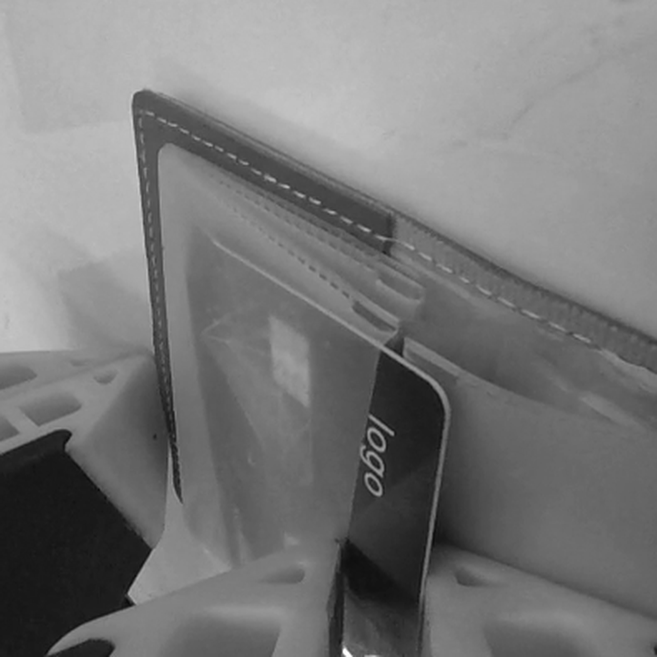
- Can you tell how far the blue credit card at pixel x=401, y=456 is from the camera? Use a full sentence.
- The distance between the lens and the blue credit card at pixel x=401, y=456 is 8.5 cm.
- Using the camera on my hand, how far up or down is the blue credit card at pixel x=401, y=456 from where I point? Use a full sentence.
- The gripper's vertical error to the blue credit card at pixel x=401, y=456, expressed in its own frame, is 2.0 cm up.
